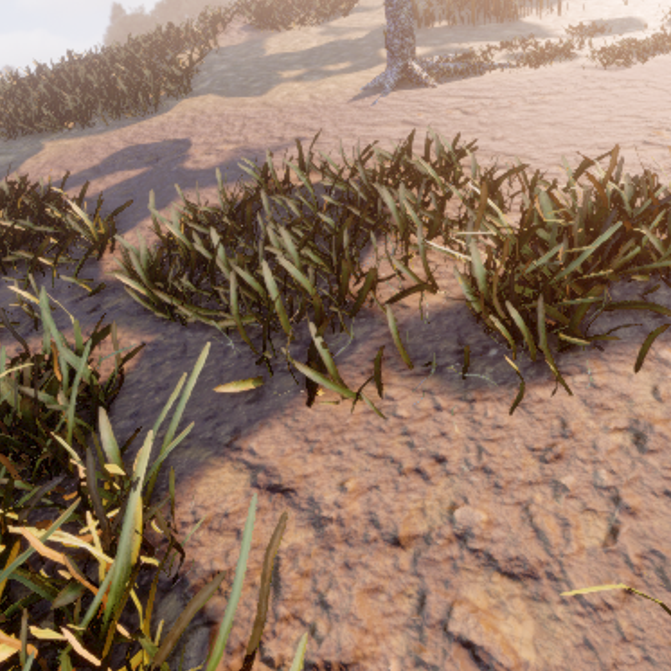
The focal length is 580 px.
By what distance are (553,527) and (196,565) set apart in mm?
2265

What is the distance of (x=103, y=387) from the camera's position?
227 inches

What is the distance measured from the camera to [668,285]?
5.51m

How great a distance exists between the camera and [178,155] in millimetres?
12557

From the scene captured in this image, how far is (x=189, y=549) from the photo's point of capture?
4.04 metres

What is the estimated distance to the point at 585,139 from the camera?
930 cm

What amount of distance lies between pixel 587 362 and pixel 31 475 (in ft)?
15.0

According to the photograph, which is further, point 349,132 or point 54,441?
point 349,132

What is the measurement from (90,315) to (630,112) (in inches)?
385

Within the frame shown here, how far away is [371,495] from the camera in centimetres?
414

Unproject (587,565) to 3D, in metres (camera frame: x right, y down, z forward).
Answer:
(1.49, 1.33, 3.62)

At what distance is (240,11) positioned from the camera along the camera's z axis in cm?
2597

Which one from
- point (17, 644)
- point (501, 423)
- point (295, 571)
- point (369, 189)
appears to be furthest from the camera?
point (369, 189)

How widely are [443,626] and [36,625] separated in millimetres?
2325

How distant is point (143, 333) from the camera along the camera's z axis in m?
6.49

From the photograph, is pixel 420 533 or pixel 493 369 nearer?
pixel 420 533

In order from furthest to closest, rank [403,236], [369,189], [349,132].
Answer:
[349,132]
[369,189]
[403,236]

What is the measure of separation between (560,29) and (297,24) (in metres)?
11.5

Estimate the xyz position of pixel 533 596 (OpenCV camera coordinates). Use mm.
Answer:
(1131, 1451, 3516)

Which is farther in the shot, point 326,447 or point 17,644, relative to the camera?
point 326,447

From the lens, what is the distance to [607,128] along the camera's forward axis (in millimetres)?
9573

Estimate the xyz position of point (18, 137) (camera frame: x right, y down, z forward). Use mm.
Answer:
(-9113, -5752, 16049)

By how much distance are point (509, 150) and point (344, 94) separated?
680cm
